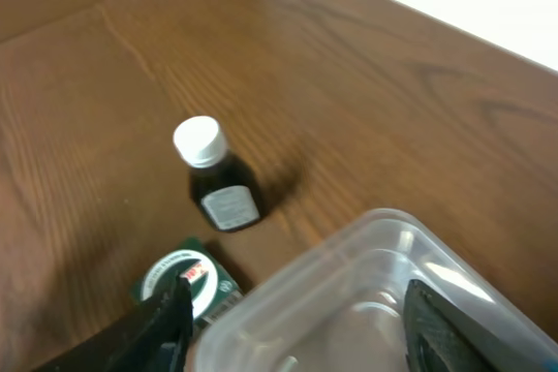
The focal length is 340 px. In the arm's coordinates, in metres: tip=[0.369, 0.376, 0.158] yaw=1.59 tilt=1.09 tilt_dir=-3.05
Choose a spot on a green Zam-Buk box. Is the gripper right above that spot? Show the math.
Green Zam-Buk box: at (189, 262)
Spot straight below the gripper: below the picture
Error right in the picture ≈ -0.102 m
Error up in the picture ≈ 0.078 m
Picture right, in the arm's axes = (cos(yaw), sin(yaw)) = (cos(1.59), sin(1.59)) = (-0.019, 1.000)
Picture up, in the arm's axes = (-sin(yaw), cos(yaw)) = (-1.000, -0.019)
Move = error right * picture right + error up * picture up = -0.102 * (-0.019, 1.000) + 0.078 * (-1.000, -0.019) = (-0.076, -0.103) m
Goal = tip + move = (0.369, 0.376) + (-0.076, -0.103) = (0.293, 0.273) m
Distance to move = sqrt((-0.076)^2 + (-0.103)^2) = 0.128 m
Lined up (within 0.02 m)? 0.128 >= 0.02, so no
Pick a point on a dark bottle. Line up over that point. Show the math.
Dark bottle: at (225, 192)
Spot straight below the gripper: below the picture
Error right in the picture ≈ -0.067 m
Error up in the picture ≈ 0.116 m
Picture right, in the arm's axes = (cos(yaw), sin(yaw)) = (cos(1.59), sin(1.59)) = (-0.019, 1.000)
Picture up, in the arm's axes = (-sin(yaw), cos(yaw)) = (-1.000, -0.019)
Move = error right * picture right + error up * picture up = -0.067 * (-0.019, 1.000) + 0.116 * (-1.000, -0.019) = (-0.115, -0.069) m
Goal = tip + move = (0.369, 0.376) + (-0.115, -0.069) = (0.254, 0.307) m
Distance to move = sqrt((-0.115)^2 + (-0.069)^2) = 0.134 m
Lined up to begin with (within 0.02 m)? 0.134 >= 0.02, so no
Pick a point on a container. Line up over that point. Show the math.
Container: at (315, 323)
Spot straight below the gripper: below the picture
Error right in the picture ≈ -0.008 m
Error up in the picture ≈ 0.039 m
Picture right, in the arm's axes = (cos(yaw), sin(yaw)) = (cos(1.59), sin(1.59)) = (-0.019, 1.000)
Picture up, in the arm's axes = (-sin(yaw), cos(yaw)) = (-1.000, -0.019)
Move = error right * picture right + error up * picture up = -0.008 * (-0.019, 1.000) + 0.039 * (-1.000, -0.019) = (-0.039, -0.009) m
Goal = tip + move = (0.369, 0.376) + (-0.039, -0.009) = (0.330, 0.367) m
Distance to move = sqrt((-0.039)^2 + (-0.009)^2) = 0.040 m
Lined up to begin with (within 0.02 m)? 0.040 >= 0.02, so no
